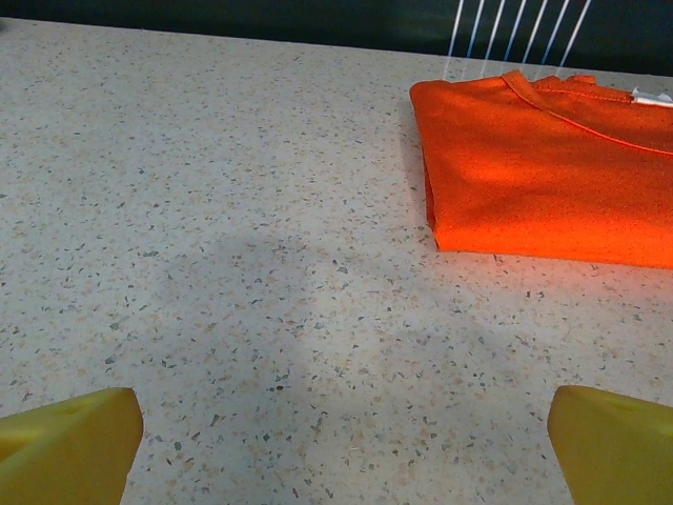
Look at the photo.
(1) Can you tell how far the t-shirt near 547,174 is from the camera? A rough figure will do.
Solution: In camera coordinates, the t-shirt near 547,174 has a depth of 22 cm.
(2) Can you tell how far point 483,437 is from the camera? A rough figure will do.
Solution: In camera coordinates, point 483,437 has a depth of 16 cm.
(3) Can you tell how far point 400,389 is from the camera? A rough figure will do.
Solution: In camera coordinates, point 400,389 has a depth of 17 cm.
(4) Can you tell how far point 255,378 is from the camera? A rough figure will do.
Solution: In camera coordinates, point 255,378 has a depth of 17 cm.
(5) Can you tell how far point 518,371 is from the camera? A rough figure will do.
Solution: In camera coordinates, point 518,371 has a depth of 18 cm.
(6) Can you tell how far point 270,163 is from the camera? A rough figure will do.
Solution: In camera coordinates, point 270,163 has a depth of 27 cm.
